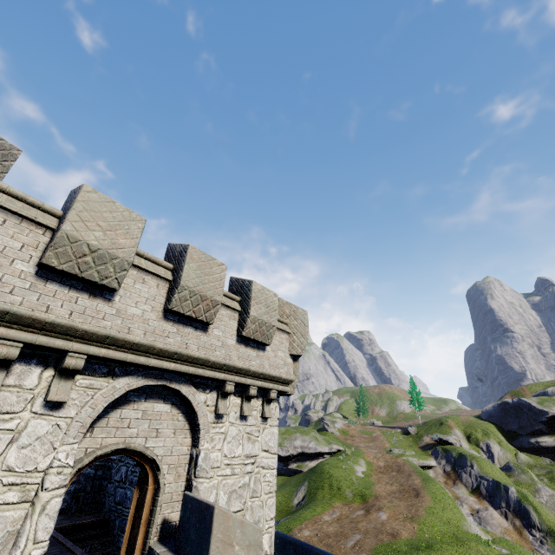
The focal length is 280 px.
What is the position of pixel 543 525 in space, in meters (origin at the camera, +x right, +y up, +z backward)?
(29.23, -27.23, -30.52)

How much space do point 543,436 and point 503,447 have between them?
744cm

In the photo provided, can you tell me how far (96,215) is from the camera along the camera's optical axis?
5.59 metres

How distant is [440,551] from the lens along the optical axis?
22.8 metres

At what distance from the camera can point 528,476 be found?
42.3 m

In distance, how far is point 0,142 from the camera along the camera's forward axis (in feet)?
16.6

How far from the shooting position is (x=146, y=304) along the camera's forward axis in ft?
21.2

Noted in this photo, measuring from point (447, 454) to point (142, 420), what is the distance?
5742cm

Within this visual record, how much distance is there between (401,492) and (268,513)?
36.3 meters

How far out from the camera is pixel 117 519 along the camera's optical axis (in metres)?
10.3

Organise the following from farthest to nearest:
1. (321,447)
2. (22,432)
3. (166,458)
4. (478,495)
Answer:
1. (321,447)
2. (478,495)
3. (166,458)
4. (22,432)

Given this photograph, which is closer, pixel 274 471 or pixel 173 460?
pixel 173 460

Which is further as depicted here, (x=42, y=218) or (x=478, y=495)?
(x=478, y=495)

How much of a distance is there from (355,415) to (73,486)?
79.9m

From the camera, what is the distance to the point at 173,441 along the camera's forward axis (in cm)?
695

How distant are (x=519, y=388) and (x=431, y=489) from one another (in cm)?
4658

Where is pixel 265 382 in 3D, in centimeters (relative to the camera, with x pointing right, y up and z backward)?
(-39, -348, -916)

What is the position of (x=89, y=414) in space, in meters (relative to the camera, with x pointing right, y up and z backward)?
(-3.66, -2.68, -5.41)

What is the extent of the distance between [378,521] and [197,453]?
32.6 m

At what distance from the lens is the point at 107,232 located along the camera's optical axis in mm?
5680

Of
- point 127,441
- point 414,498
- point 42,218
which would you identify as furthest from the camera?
point 414,498

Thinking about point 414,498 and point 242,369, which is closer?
point 242,369

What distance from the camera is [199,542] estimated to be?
17.0ft
